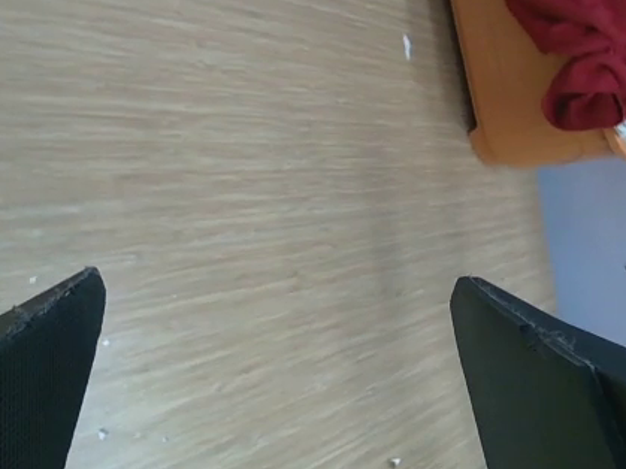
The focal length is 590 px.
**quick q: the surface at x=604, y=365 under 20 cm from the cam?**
Yes.

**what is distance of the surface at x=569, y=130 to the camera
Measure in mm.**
About 615 mm.

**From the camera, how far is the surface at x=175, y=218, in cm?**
About 40.3 cm.

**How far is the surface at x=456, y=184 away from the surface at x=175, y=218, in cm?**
About 39.8 cm.

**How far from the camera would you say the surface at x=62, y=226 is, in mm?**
About 344 mm.

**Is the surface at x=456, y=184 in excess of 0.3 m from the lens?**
Yes.

